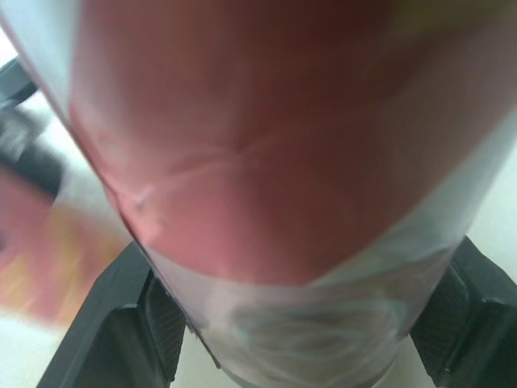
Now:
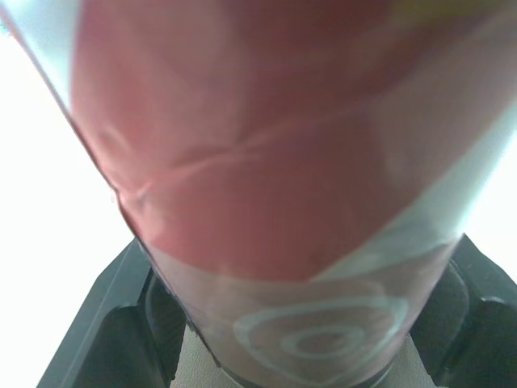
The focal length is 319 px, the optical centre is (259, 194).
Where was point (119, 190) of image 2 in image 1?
on the gripper
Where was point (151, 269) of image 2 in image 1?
on the gripper
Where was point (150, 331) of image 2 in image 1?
on the gripper
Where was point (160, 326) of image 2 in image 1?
on the gripper
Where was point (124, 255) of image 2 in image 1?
on the gripper
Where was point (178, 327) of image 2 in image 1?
on the gripper
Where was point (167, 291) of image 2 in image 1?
on the gripper
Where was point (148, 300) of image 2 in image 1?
on the gripper
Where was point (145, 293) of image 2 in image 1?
on the gripper
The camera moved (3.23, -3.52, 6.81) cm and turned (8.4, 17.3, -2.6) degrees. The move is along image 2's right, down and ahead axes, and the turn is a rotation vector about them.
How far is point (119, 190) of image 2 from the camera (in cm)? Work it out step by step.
Match in image 1: it moves with the camera, so can't triangulate
Depth ~ 5.6 cm
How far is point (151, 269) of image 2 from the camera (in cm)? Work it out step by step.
Match in image 1: it moves with the camera, so can't triangulate
Depth ~ 6.5 cm
